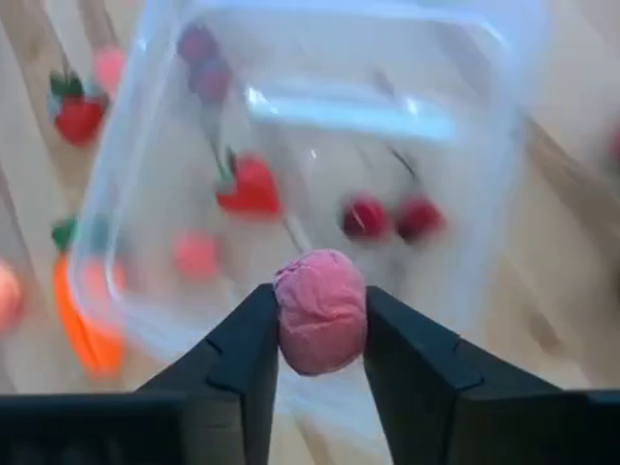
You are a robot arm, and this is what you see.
how far away is point (x=229, y=38) from the camera in this shot
I need it in cm. No need to be exact.

23 cm

What is the distance between the camera and point (x=327, y=87), in cm? No need to be exact.

23 cm

Ranking point (x=153, y=357) and point (x=473, y=176) by distance from the camera, which comes out farther?

point (x=153, y=357)

camera distance: point (x=51, y=330) less than point (x=567, y=217)? (Y/N)

N

Checking: how far is point (x=379, y=154) from my camera right now, in cm? No need to be exact.

22 cm

